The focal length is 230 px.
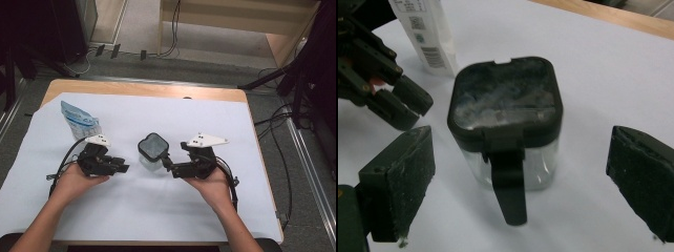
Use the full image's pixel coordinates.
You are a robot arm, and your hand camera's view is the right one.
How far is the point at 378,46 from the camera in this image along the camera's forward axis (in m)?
0.227

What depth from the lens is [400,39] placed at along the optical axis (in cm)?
40.2

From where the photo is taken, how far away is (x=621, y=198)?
184 mm

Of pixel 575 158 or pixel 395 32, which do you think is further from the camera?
pixel 395 32

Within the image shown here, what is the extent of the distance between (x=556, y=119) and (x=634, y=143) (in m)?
0.050

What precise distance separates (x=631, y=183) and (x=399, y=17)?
28.9 centimetres

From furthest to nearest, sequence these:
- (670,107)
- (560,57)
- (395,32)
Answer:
1. (395,32)
2. (560,57)
3. (670,107)

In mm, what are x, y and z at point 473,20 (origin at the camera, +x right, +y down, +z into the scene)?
(-58, -193, 415)

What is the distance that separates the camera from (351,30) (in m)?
0.208

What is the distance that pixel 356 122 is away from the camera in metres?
0.280

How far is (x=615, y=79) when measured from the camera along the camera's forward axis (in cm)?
27.2

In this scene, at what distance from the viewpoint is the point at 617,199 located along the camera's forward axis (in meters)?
0.184

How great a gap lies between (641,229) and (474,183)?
0.447 feet

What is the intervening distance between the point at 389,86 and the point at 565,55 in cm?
24.8

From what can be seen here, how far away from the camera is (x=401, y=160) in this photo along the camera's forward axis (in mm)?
70

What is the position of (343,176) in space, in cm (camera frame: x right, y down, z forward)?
(-16.7, 5.2, 23.1)

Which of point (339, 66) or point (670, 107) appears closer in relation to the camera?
point (339, 66)
